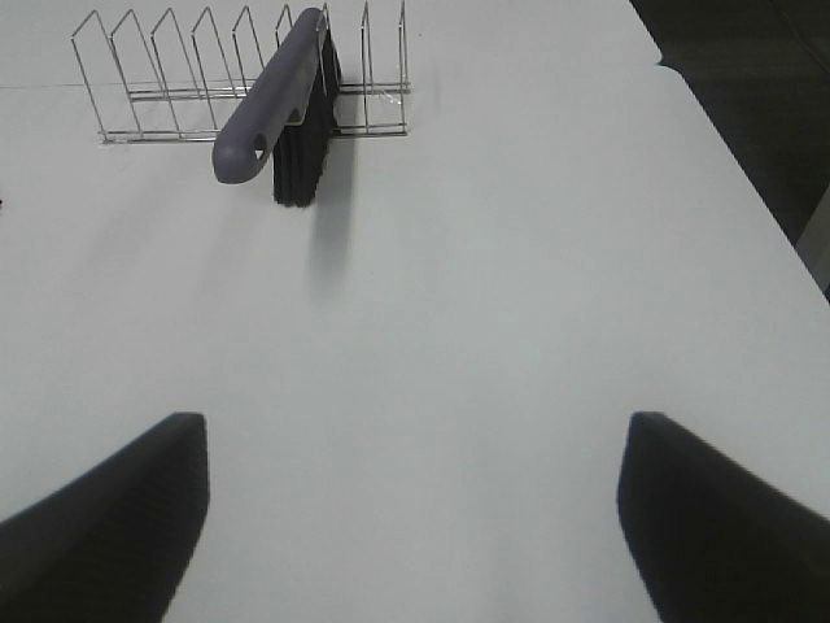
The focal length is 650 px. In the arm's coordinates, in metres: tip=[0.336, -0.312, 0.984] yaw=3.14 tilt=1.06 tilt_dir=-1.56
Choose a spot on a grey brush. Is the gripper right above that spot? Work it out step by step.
Grey brush: at (279, 105)
Spot straight below the gripper: below the picture
Error right in the picture ≈ -0.090 m
Error up in the picture ≈ 0.334 m
Picture right, in the arm's axes = (cos(yaw), sin(yaw)) = (cos(3.14), sin(3.14)) = (-1.000, 0.002)
Picture up, in the arm's axes = (-sin(yaw), cos(yaw)) = (-0.002, -1.000)
Move = error right × picture right + error up × picture up = -0.090 × (-1.000, 0.002) + 0.334 × (-0.002, -1.000) = (0.089, -0.334) m
New position = tip + move = (0.336, -0.312) + (0.089, -0.334) = (0.425, -0.646) m
Length of the move = √(0.089² + (-0.334)²) = 0.346 m
Lined up (within 0.02 m)? 0.346 ≥ 0.02, so no
